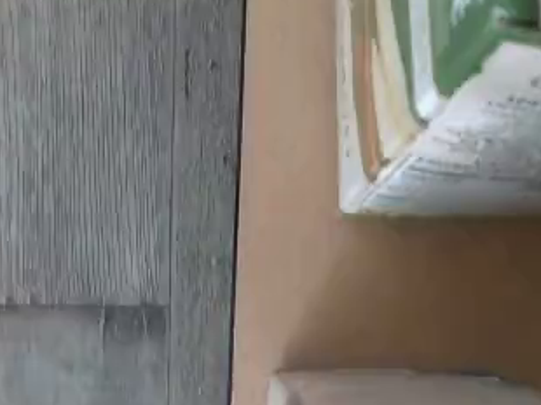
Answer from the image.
Is it the spot at (x=18, y=157) or the spot at (x=433, y=294) that's closer to the camera? Tell me briefly.
The spot at (x=433, y=294) is the nearer one.
I need the depth offset of the spot at (x=250, y=98) relative to the spot at (x=470, y=381), please. [inches] Tell me briefly.
The spot at (x=250, y=98) is farther by 2.2 in.
What's the camera depth reading for the tan shelf board at (x=285, y=171), in inches? Tell me briefly.
It's roughly 12.0 in from the lens.
